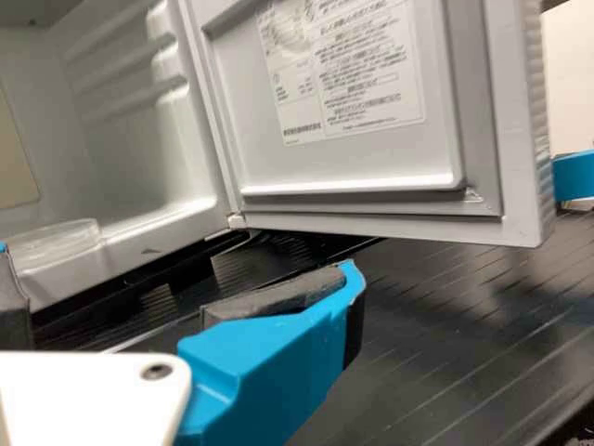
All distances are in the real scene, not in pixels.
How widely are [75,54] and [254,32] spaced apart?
0.366m

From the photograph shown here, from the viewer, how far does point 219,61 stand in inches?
16.48

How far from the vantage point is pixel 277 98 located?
37.2 cm

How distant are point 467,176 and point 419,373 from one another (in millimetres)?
120

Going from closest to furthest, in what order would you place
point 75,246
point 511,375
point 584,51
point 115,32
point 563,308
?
point 511,375
point 563,308
point 75,246
point 115,32
point 584,51

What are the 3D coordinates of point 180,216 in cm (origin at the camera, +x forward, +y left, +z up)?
(45.7, 12.4, 0.4)

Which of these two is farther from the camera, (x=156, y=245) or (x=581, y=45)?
(x=581, y=45)

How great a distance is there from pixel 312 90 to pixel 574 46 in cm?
73.1

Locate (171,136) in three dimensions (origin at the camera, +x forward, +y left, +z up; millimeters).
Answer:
(503, 147, 101)

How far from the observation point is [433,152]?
0.884 ft

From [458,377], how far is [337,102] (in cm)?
20.9

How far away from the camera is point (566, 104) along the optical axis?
32.73 inches

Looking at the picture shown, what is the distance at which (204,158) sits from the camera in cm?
47.9

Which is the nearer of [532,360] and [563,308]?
[532,360]

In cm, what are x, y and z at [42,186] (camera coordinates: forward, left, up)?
(60.6, 36.3, 4.9)

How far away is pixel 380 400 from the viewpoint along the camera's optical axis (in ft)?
0.656

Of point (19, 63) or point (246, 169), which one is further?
point (19, 63)

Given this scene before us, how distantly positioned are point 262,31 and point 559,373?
320mm

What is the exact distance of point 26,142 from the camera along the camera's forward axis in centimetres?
59.1

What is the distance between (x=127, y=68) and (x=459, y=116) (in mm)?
430

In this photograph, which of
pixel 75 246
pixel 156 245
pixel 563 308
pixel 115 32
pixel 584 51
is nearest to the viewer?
pixel 563 308

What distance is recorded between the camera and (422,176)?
11.05 inches

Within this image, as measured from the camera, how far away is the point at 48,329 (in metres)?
0.343
